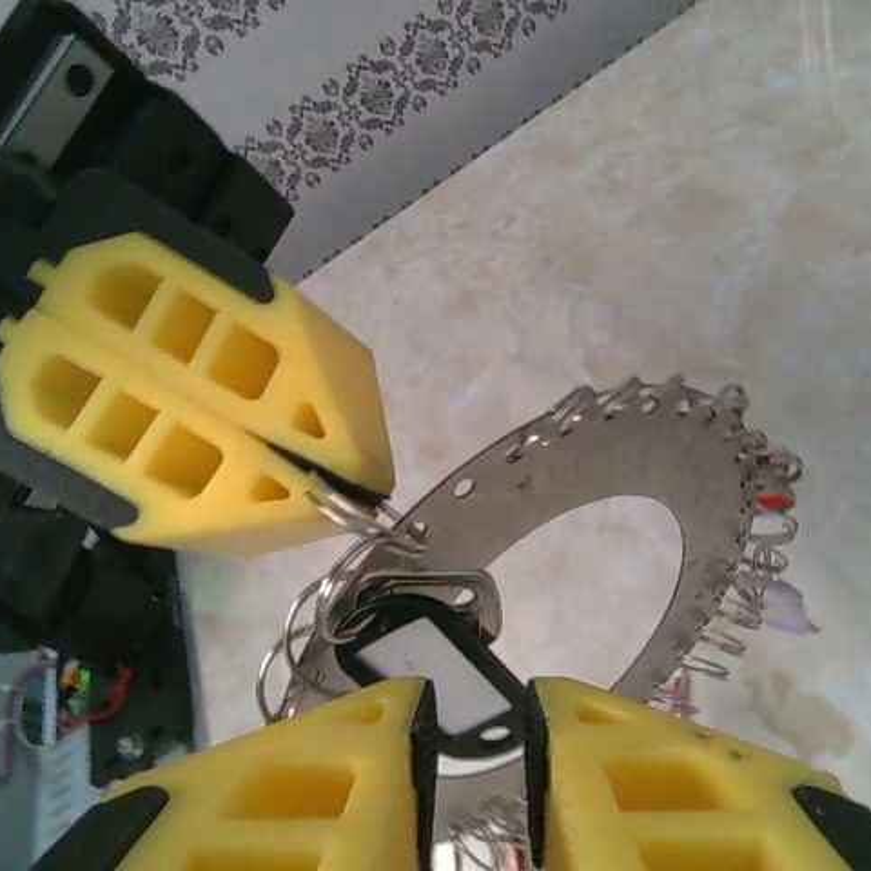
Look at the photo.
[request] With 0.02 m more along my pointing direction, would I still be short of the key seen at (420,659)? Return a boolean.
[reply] True
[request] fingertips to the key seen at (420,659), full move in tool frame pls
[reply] Left: 0.012 m, down: 0.027 m, forward: 0.039 m
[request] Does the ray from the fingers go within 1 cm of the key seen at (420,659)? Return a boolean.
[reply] False
